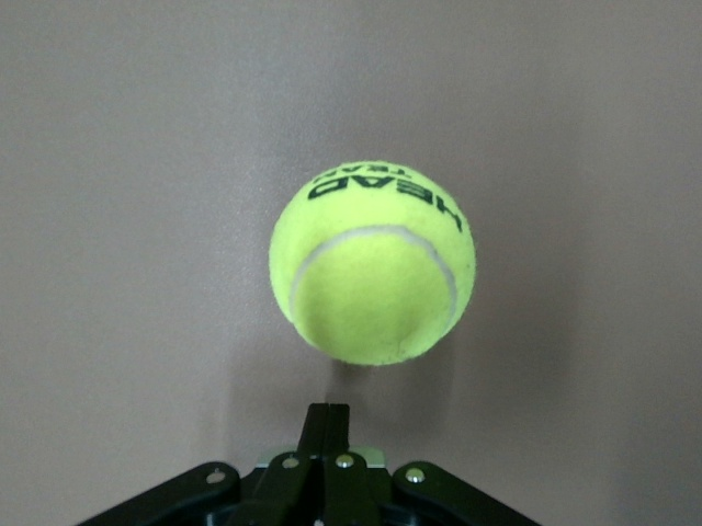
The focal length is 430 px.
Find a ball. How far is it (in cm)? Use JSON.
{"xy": [373, 263], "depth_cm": 11.3}
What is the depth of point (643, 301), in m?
0.167
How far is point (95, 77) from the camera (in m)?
0.162
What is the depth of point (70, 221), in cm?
16.4
